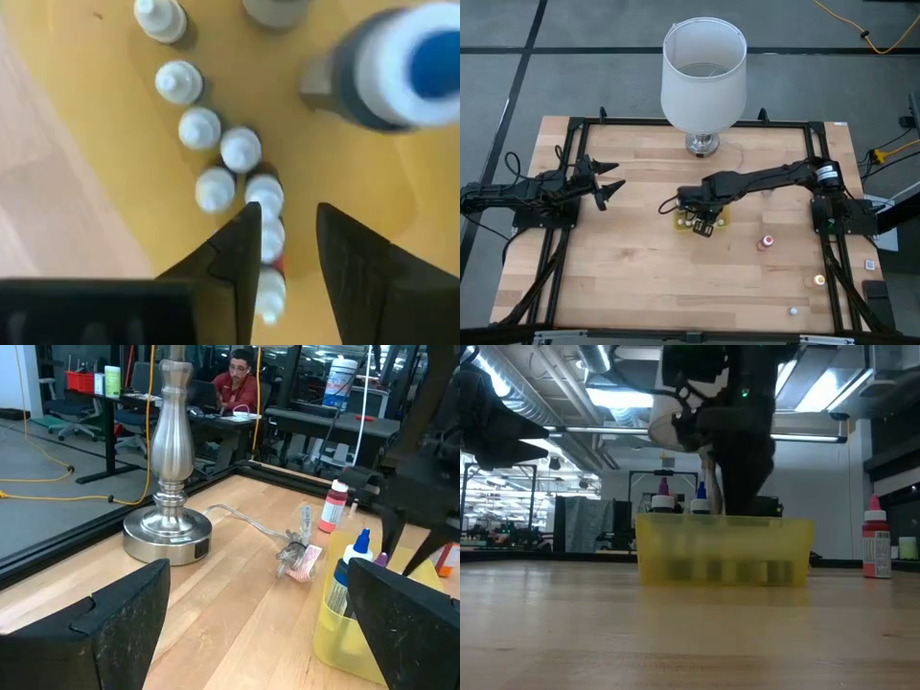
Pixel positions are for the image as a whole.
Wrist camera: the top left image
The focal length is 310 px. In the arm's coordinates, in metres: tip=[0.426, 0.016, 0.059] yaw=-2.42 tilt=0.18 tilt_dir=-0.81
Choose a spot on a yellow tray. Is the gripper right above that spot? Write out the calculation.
Yellow tray: at (405, 192)
Where the gripper would land: (286, 198)
Offset right in the picture ≈ 0.072 m
Offset up in the picture ≈ -0.006 m
Picture right, in the arm's axes = (cos(yaw), sin(yaw)) = (cos(-2.42), sin(-2.42)) = (-0.751, -0.661)
Picture up, in the arm's axes = (-sin(yaw), cos(yaw)) = (0.661, -0.751)
Move = offset right × picture right + offset up × picture up = 0.072 × (-0.751, -0.661) + (-0.006) × (0.661, -0.751) = (-0.058, -0.043) m
New position = tip + move = (0.426, 0.016) + (-0.058, -0.043) = (0.368, -0.027) m
Distance to move = √((-0.058)² + (-0.043)²) = 0.072 m
Lined up (within 0.02 m)? 0.072 ≥ 0.02, so no
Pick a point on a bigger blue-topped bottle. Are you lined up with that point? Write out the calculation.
Bigger blue-topped bottle: at (434, 62)
Where the gripper would land: (286, 198)
Offset right in the picture ≈ 0.025 m
Offset up in the picture ≈ 0.049 m
Picture right, in the arm's axes = (cos(yaw), sin(yaw)) = (cos(-2.42), sin(-2.42)) = (-0.751, -0.661)
Picture up, in the arm's axes = (-sin(yaw), cos(yaw)) = (0.661, -0.751)
Move = offset right × picture right + offset up × picture up = 0.025 × (-0.751, -0.661) + 0.049 × (0.661, -0.751) = (0.014, -0.053) m
New position = tip + move = (0.426, 0.016) + (0.014, -0.053) = (0.440, -0.037) m
Distance to move = √(0.014² + (-0.053)²) = 0.055 m
Lined up (within 0.02 m)? 0.055 ≥ 0.02, so no
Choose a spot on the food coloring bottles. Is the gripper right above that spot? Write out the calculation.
Food coloring bottles: at (240, 149)
Where the gripper would land: (286, 198)
Offset right in the picture ≈ -0.021 m
Offset up in the picture ≈ 0.023 m
Picture right, in the arm's axes = (cos(yaw), sin(yaw)) = (cos(-2.42), sin(-2.42)) = (-0.751, -0.661)
Picture up, in the arm's axes = (-sin(yaw), cos(yaw)) = (0.661, -0.751)
Move = offset right × picture right + offset up × picture up = -0.021 × (-0.751, -0.661) + 0.023 × (0.661, -0.751) = (0.031, -0.003) m
New position = tip + move = (0.426, 0.016) + (0.031, -0.003) = (0.457, 0.013) m
Distance to move = √(0.031² + (-0.003)²) = 0.031 m
Lined up (within 0.02 m)? 0.031 ≥ 0.02, so no
